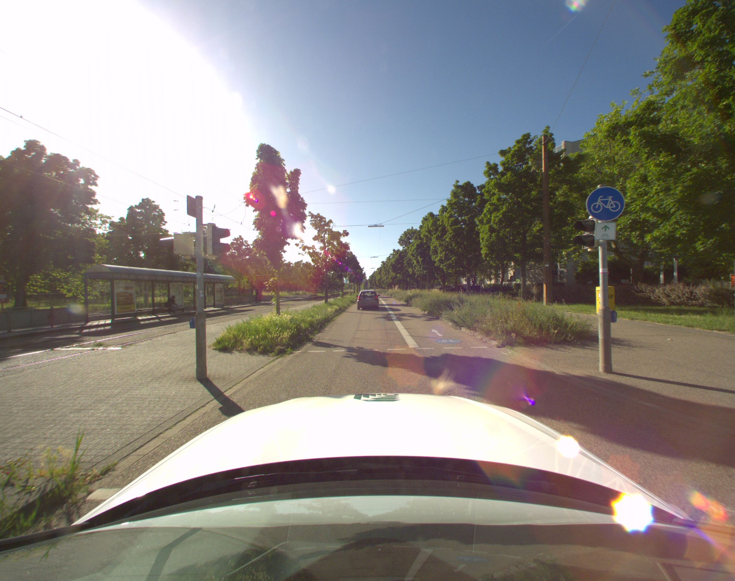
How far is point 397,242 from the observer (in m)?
67.2

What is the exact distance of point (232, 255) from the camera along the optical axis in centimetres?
5449

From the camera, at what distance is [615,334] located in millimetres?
7696

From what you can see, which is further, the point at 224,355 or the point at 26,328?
the point at 26,328

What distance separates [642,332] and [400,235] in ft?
204

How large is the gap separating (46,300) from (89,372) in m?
53.1

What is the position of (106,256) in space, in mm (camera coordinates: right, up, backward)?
(-27912, 3358, -28859)

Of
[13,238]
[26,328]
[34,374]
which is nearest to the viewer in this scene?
[34,374]

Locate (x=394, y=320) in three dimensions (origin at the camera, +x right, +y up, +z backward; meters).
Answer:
(1.08, -1.52, -13.56)

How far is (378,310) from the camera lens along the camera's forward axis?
2023 centimetres

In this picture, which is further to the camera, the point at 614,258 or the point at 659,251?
the point at 614,258

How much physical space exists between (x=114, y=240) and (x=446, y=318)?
38263 millimetres

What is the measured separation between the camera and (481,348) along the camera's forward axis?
687 cm

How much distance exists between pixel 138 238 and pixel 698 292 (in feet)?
158

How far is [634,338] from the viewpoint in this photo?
23.5 ft

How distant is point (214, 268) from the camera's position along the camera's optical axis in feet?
162

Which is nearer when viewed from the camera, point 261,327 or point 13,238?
point 261,327

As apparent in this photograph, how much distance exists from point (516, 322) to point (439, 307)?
18.0 ft

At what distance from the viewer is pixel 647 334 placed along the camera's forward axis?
759 cm

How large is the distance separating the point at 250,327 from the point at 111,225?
120 feet

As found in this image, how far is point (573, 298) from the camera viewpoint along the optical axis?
24386 mm

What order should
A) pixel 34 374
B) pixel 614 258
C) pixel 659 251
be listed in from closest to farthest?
pixel 34 374
pixel 659 251
pixel 614 258

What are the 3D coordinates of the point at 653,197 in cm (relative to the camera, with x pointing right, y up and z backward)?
(821, 263, -803)
